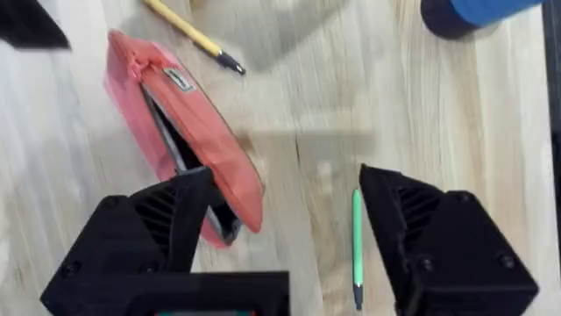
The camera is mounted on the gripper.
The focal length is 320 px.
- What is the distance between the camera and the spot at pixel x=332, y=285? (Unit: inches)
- 15.6 in
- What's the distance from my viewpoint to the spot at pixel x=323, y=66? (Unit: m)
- 0.367 m
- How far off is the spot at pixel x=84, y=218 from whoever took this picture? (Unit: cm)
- 36.3 cm
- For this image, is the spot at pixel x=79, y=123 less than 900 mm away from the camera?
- yes
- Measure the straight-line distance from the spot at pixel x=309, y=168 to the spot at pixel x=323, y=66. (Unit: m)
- 0.119 m
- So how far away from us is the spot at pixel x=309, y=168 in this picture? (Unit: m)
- 0.378 m
